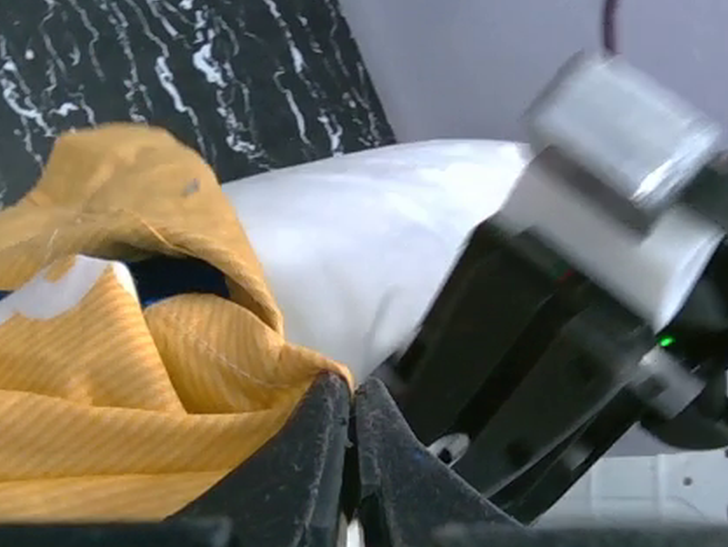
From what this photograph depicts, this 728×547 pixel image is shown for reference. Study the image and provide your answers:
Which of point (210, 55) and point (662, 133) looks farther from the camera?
point (210, 55)

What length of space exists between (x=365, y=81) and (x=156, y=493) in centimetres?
80.3

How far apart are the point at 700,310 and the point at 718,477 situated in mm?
323

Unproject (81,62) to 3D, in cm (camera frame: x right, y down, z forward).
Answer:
(-23.2, -17.3, 61.8)

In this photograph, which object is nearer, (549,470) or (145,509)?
(145,509)

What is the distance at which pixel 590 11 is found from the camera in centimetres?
76.8

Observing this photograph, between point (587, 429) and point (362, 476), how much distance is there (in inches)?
6.60

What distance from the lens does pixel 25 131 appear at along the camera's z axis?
22.32 inches

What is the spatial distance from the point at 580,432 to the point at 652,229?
0.064 metres

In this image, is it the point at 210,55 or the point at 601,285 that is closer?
the point at 601,285

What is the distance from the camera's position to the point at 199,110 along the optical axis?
697mm

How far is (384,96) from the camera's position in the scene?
35.89 inches

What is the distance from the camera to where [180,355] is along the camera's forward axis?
150mm

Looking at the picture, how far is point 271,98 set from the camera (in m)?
0.768

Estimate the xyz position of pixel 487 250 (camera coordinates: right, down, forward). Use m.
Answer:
(0.036, -0.007, 0.223)

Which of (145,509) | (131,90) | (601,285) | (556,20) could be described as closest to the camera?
(145,509)

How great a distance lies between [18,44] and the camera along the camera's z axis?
580mm

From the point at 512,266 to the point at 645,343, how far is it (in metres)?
0.043

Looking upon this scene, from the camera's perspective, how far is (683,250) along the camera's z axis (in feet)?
0.663

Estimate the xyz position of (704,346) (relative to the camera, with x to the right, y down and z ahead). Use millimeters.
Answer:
(134, 29, 295)

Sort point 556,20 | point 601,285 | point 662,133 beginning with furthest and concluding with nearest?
point 556,20, point 601,285, point 662,133

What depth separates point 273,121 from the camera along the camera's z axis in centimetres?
76.4

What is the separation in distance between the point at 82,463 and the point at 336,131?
28.23 inches
